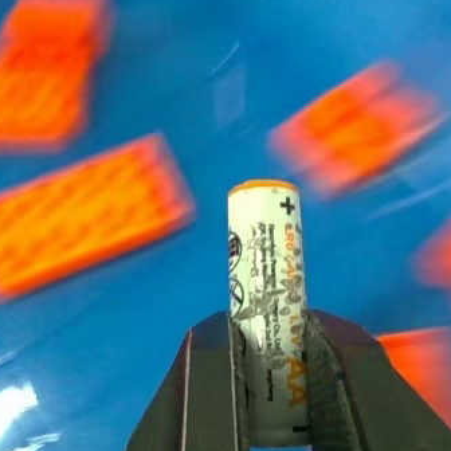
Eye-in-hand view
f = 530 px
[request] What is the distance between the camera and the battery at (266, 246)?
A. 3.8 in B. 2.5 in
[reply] A. 3.8 in
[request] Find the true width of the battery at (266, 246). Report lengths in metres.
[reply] 0.013 m
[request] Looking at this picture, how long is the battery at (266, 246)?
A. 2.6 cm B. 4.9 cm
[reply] B. 4.9 cm
